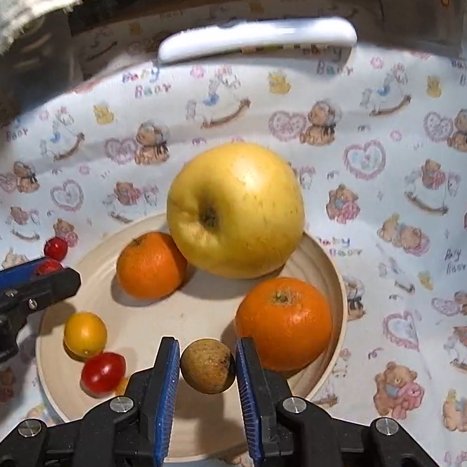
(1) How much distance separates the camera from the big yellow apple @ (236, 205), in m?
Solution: 0.154 m
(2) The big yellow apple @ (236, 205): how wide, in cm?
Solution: 8.1 cm
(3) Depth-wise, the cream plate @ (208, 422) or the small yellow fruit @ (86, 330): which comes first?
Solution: The cream plate
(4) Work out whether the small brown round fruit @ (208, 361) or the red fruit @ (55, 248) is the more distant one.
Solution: The red fruit
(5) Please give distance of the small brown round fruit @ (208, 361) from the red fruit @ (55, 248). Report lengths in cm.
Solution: 22.4 cm
